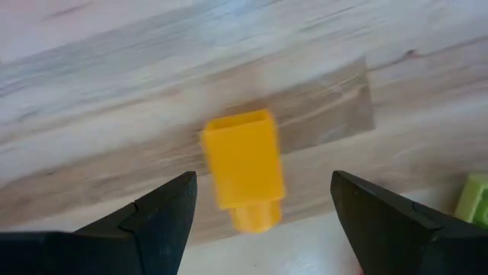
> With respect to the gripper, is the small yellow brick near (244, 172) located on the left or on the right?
Confirmed: left.
